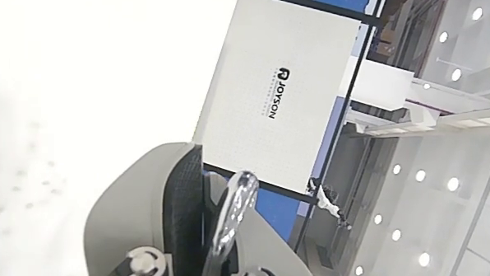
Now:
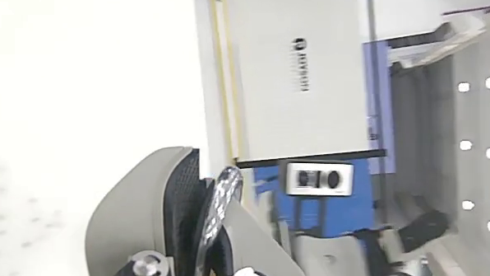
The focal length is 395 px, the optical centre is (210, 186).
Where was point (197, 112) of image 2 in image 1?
[195, 114]
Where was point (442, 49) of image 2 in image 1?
[393, 129]
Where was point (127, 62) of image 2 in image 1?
[168, 51]
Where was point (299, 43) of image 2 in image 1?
[283, 72]
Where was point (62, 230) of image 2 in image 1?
[62, 198]
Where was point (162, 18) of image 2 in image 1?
[207, 18]
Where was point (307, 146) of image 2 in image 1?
[251, 167]
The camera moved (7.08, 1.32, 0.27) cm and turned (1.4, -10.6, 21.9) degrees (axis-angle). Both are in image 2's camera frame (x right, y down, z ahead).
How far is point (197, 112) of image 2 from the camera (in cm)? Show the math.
Same point in image 1: (195, 114)
Lens distortion: small
With the camera's turn undone = (195, 114) rotated by (-1.4, 10.6, -21.9) degrees = (242, 120)
Shift in x = 242 − 197 = 45 px
Pixels from centre = 242 − 210 = 32 px
Depth = (focal length × move right − pixels from centre × move ahead) ÷ shift = (395 × 7.08 − 32 × 0.27) ÷ 45 = (2796.6 − 8.64) ÷ 45 = 2787.96 ÷ 45 = 62.0 cm
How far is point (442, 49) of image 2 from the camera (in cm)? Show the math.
Same point in image 1: (393, 129)
Lens distortion: too large to triangulate
Estimated depth ≈ 687.1 cm
